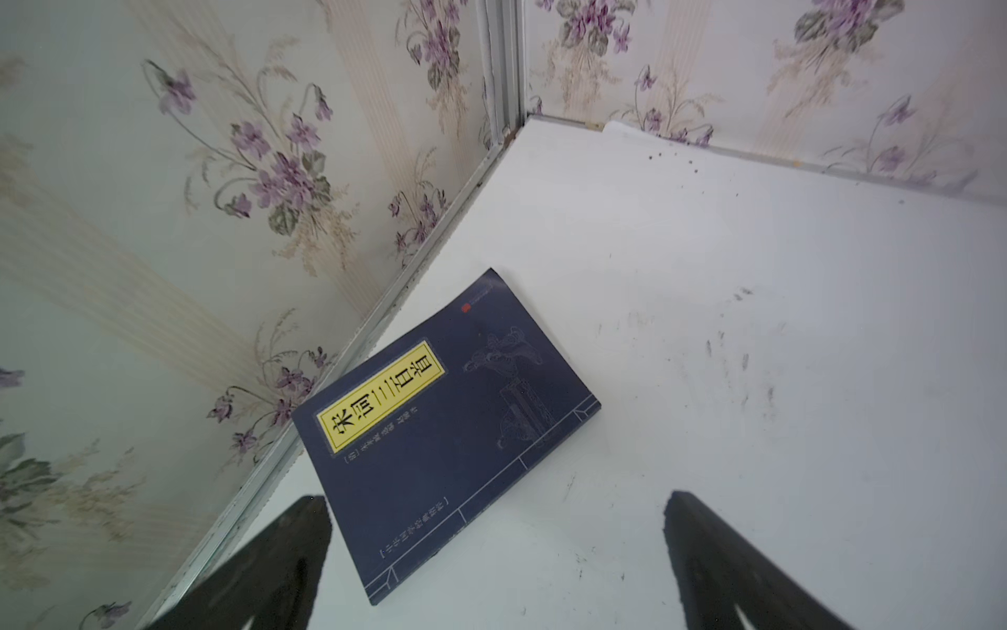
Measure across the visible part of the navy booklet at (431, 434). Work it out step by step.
Actual span ≈ 13.2 cm
Endpoints: (370, 357), (488, 506)
Span in pixels = √((488 − 370)² + (506 − 357)²) = 190 px
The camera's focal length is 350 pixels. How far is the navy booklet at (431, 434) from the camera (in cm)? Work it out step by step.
Distance from the camera = focal length × actual span ÷ span in pixels = 350 × 13.2 ÷ 190 = 24.3 cm
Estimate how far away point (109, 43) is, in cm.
17.2
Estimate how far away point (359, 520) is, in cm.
22.4
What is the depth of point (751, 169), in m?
0.38
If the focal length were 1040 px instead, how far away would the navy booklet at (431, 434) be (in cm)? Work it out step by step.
Distance from the camera = focal length × actual span ÷ span in pixels = 1040 × 13.2 ÷ 190 = 72.3 cm
